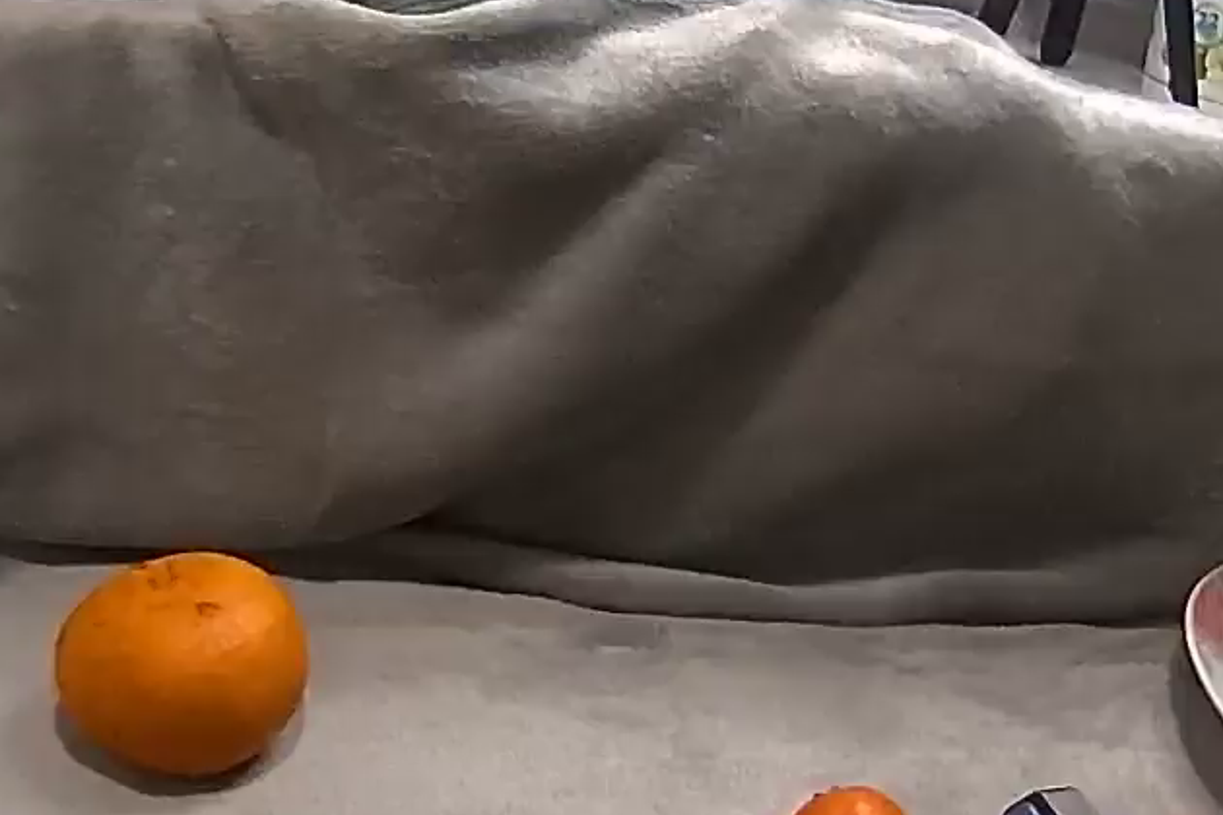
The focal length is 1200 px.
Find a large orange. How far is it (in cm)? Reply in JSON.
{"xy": [179, 664], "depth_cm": 31.2}
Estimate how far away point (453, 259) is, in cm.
37.0
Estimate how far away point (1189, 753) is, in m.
0.36
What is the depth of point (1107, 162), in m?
0.35
